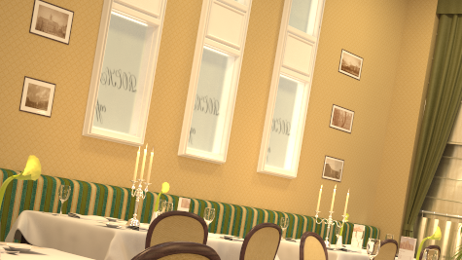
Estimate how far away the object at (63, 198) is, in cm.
641.9
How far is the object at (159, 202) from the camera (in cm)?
681.1
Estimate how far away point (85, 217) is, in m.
6.554
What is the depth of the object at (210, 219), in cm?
684.7
